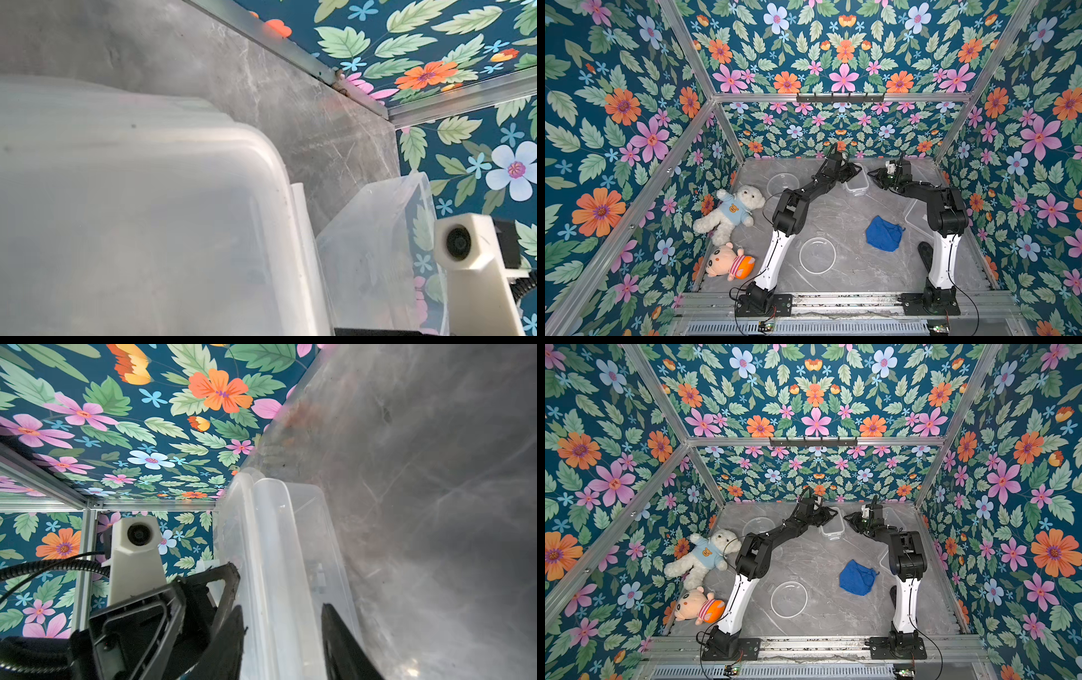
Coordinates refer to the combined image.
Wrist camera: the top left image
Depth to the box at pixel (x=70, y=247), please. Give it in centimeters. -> Approximately 13.8 cm.
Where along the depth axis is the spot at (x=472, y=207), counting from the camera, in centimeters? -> Approximately 52.8 cm.
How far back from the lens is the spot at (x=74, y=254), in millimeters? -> Approximately 138 mm.
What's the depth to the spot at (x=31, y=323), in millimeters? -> Approximately 125 mm.
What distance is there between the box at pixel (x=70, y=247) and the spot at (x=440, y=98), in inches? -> Approximately 21.7 in.
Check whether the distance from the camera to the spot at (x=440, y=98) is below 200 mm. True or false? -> False.
